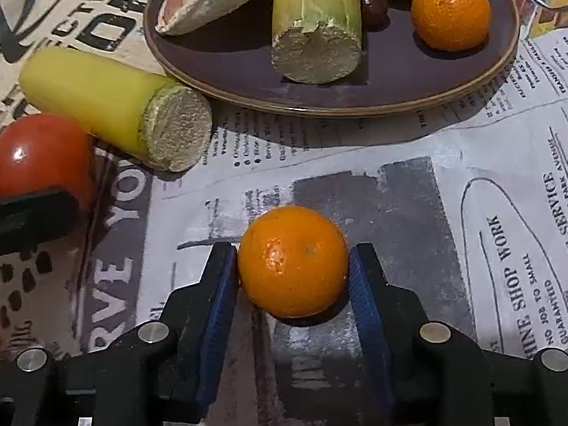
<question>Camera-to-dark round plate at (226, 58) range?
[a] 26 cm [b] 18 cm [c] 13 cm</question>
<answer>[b] 18 cm</answer>
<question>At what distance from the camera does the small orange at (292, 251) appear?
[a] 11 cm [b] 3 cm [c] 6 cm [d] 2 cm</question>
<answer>[a] 11 cm</answer>
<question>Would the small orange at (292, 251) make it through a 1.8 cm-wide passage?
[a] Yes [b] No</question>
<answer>[b] No</answer>
